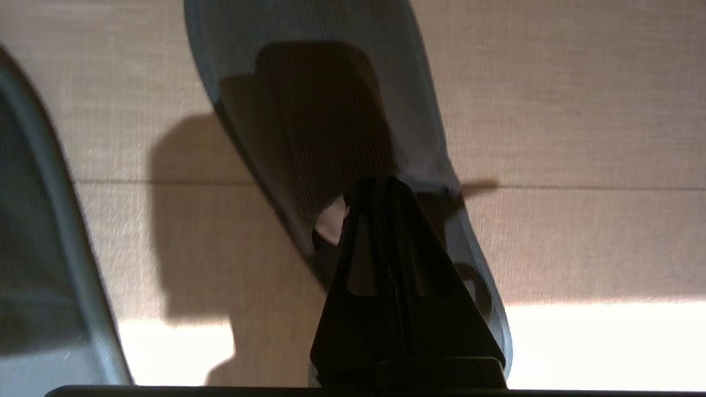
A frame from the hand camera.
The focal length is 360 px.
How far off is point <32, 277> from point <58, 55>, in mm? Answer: About 105 millimetres apart.
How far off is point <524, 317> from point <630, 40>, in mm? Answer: About 183 millimetres apart.
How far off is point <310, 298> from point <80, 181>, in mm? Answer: About 129 millimetres apart.
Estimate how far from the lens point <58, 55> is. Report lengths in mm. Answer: Around 164 millimetres.
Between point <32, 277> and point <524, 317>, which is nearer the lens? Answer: Going with point <32, 277>.
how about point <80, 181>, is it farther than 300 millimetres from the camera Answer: no
